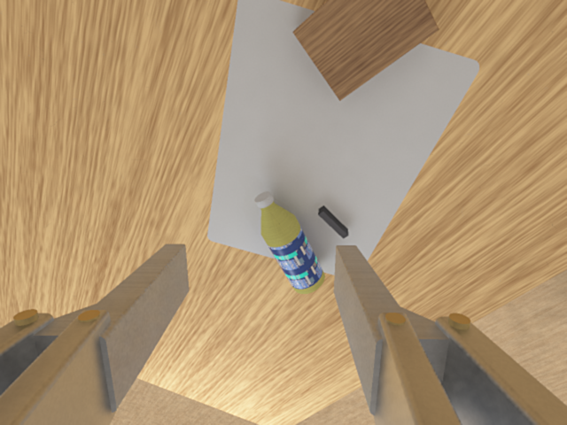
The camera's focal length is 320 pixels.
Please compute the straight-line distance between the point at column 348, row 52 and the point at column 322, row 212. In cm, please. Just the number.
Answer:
25.5
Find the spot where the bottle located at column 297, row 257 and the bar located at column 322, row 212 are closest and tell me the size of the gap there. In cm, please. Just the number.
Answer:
3.7
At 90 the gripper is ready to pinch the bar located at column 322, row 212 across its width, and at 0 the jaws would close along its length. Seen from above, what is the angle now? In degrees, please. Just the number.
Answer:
45
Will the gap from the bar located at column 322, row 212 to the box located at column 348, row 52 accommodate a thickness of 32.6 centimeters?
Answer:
no
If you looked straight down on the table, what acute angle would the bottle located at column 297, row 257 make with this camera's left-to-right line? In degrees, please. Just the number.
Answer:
66
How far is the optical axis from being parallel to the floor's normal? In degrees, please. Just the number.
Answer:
37
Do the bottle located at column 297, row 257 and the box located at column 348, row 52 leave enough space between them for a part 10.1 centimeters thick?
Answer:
yes
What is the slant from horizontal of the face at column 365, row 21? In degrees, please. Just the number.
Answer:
0
